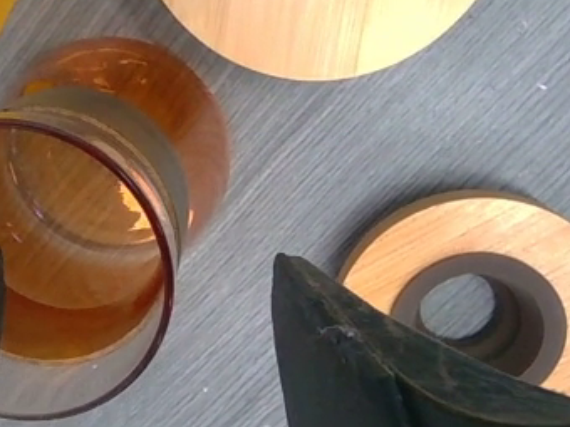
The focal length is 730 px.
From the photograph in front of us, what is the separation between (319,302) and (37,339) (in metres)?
0.100

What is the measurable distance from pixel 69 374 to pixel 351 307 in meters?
0.089

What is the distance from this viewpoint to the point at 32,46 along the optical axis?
0.262 metres

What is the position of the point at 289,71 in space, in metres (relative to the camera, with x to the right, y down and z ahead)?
(0.001, -0.046, 0.237)

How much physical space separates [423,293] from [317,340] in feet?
0.556

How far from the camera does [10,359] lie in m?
0.175

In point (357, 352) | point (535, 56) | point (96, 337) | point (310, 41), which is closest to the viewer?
point (357, 352)

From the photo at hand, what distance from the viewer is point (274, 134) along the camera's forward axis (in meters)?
0.278

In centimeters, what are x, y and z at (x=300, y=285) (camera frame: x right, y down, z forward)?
(0.2, 1.2, 12.4)

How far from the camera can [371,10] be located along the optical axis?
235mm

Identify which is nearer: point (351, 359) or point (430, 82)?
point (351, 359)

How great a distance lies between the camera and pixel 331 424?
10.5cm

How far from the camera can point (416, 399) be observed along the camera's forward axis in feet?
0.253

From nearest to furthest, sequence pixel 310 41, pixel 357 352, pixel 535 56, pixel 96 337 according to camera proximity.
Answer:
pixel 357 352 < pixel 96 337 < pixel 310 41 < pixel 535 56

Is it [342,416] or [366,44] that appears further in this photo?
[366,44]

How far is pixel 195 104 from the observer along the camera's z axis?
9.94 inches

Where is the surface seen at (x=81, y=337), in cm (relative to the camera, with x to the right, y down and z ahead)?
(-5.4, 3.3, 18.8)

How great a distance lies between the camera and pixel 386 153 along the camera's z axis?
282 mm

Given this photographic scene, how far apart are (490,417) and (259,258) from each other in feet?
0.741

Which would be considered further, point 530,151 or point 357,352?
point 530,151

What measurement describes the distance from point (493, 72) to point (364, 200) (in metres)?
0.064

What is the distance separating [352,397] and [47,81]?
199 mm

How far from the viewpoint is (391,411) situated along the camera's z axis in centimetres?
8.2
